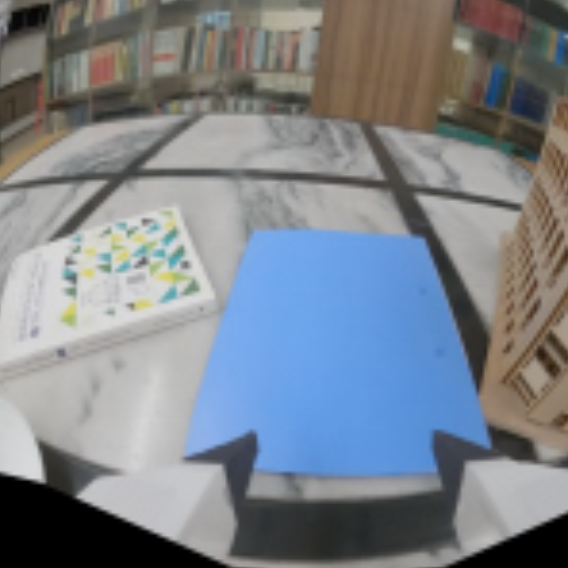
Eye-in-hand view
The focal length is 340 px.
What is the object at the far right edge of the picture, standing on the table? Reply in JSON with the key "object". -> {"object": "wooden model of a building"}
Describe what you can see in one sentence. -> A blue folder lies on a marble table between a white book with a colorful triangle pattern and a wooden building model, with bookshelves in the background.
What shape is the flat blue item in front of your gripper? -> Rectangular
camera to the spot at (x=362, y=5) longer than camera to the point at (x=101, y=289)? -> Yes.
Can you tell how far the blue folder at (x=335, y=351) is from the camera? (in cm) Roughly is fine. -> Approx. 30 cm.
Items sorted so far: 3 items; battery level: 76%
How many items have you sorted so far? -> 3 items
